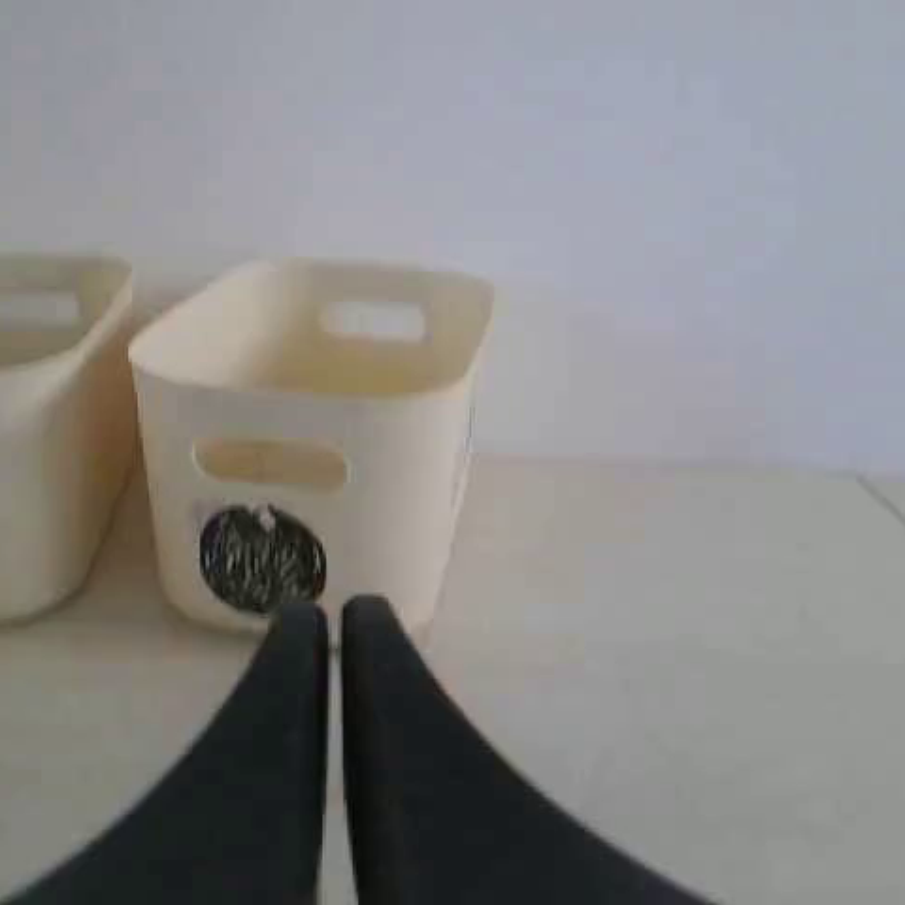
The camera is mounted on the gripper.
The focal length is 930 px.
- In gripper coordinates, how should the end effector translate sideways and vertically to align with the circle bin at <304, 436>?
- Move 0.5 inches left and 3.6 inches down.
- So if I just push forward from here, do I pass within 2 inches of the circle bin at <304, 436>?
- no
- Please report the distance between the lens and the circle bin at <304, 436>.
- Somewhere near 17.3 inches.
